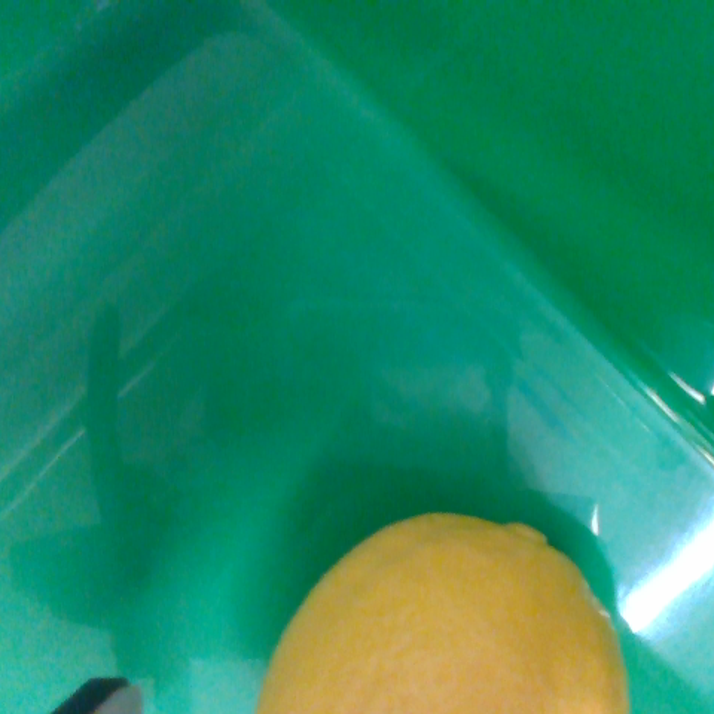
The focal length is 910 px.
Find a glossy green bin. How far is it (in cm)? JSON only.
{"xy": [325, 271], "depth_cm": 16.1}
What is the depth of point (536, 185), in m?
0.15
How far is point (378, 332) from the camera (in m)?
0.16
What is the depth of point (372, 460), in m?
0.16
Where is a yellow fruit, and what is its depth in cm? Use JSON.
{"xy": [449, 613], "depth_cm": 12.1}
